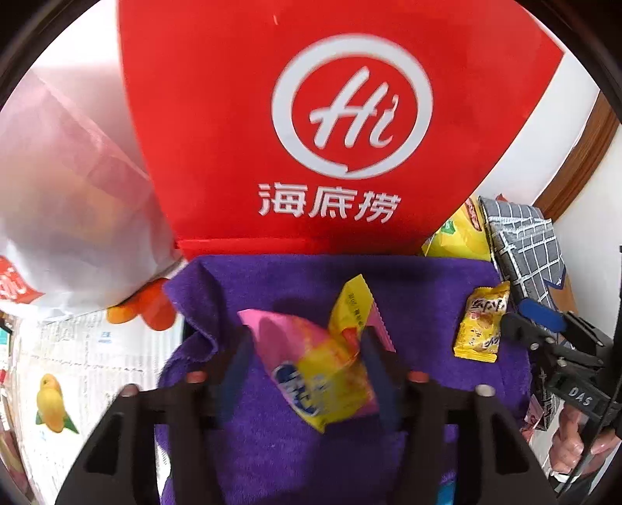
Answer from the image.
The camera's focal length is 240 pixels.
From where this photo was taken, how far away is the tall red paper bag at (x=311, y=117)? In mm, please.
Approx. 98 mm.
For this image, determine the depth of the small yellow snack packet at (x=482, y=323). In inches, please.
Approx. 7.3 in.
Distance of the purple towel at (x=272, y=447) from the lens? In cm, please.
Approx. 14.0 cm.
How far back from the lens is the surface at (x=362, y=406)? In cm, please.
Approx. 12.7 cm.
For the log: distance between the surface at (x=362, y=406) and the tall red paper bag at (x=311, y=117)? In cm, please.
Approx. 16.3 cm.
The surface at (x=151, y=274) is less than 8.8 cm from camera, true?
Nope.
